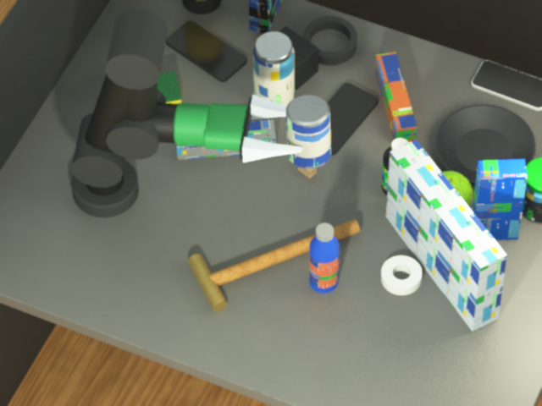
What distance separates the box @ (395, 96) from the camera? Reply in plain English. 4.11 meters.
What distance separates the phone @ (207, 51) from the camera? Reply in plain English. 4.22 meters.
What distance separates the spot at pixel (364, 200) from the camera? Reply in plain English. 4.03 meters.
